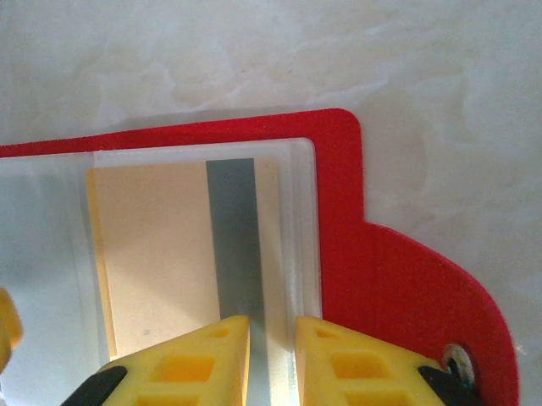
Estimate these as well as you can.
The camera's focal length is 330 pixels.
please estimate depth for the spot at 363,233
Give it in metres.
0.085 m.
please estimate depth for the spot at 178,167
Give it in metres.
0.095 m.
please estimate depth for the spot at 528,257
Give it in metres.
0.076 m.
